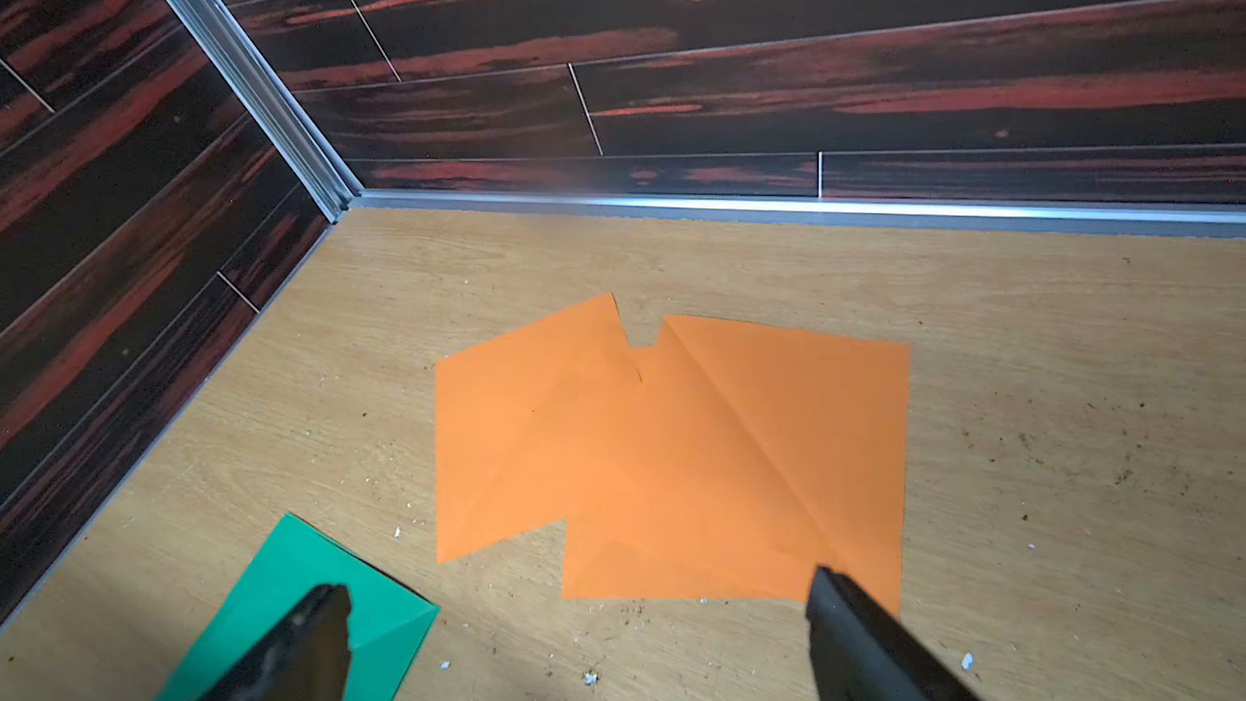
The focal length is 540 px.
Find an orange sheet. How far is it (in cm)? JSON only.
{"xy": [715, 449], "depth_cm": 40.3}
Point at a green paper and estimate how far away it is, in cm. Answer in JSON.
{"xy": [300, 560], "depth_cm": 45.7}
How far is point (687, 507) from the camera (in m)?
0.382
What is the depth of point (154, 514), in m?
0.545
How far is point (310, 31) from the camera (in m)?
0.640
